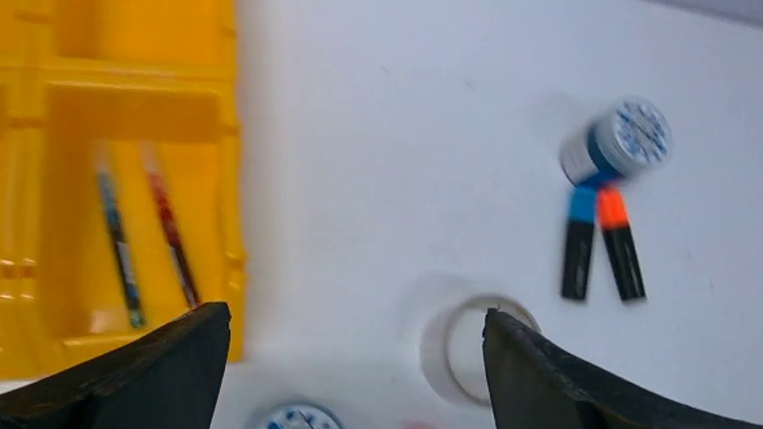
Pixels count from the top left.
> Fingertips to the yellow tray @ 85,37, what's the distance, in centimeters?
36.3 cm.
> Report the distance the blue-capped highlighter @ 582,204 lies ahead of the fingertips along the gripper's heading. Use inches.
10.3 in.
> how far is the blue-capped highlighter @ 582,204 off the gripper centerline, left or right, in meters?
Right 0.194 m.
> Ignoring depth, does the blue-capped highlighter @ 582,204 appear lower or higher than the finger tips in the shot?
Higher.
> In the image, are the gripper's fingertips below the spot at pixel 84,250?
Yes.
